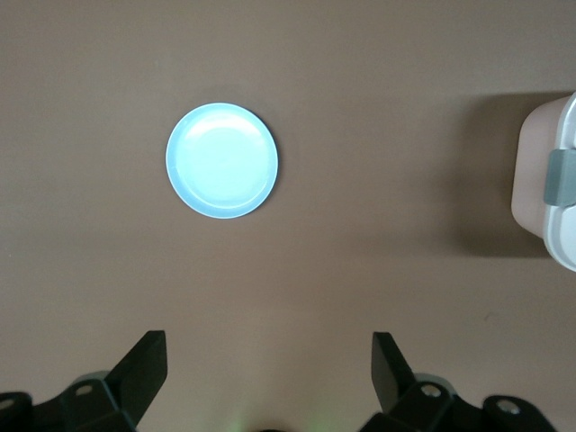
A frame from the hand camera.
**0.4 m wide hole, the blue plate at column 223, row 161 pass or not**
Yes.

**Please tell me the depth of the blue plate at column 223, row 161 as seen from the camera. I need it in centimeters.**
57.9 cm.

